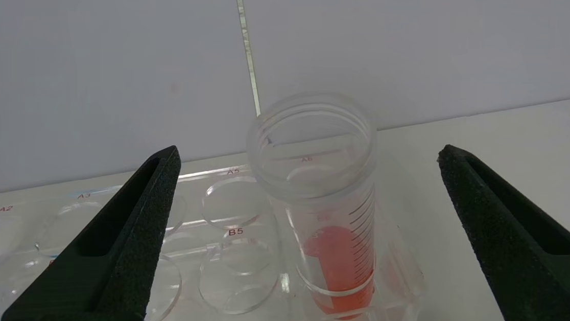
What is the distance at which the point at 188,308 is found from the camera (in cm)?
19.6

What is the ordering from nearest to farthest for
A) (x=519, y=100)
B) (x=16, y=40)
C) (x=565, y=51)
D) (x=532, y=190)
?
(x=16, y=40), (x=532, y=190), (x=565, y=51), (x=519, y=100)

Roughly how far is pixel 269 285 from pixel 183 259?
0.210ft

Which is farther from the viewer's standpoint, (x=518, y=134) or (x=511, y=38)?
(x=518, y=134)

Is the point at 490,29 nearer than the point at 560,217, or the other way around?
the point at 560,217

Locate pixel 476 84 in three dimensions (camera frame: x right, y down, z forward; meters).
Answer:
(0.175, -0.070, 0.301)

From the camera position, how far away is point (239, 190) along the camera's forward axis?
26.3 cm

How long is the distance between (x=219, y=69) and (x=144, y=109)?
0.228 feet

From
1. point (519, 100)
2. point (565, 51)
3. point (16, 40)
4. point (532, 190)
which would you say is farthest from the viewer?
point (519, 100)

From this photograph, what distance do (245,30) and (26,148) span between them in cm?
20.7

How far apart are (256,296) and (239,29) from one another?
0.580ft

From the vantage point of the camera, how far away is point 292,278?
20.3 centimetres

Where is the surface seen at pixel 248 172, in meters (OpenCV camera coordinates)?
(-0.031, 0.010, 0.278)

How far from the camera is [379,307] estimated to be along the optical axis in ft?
0.647

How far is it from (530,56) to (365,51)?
0.157 meters

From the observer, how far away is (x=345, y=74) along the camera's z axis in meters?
0.268

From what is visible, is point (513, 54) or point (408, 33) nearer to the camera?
point (408, 33)

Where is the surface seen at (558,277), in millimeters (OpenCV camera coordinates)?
(56, 24, 66)

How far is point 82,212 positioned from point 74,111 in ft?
0.285

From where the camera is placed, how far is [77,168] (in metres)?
0.291

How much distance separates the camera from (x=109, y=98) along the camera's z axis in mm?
250

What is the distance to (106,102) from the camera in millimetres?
252

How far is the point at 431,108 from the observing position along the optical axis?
31.0 cm
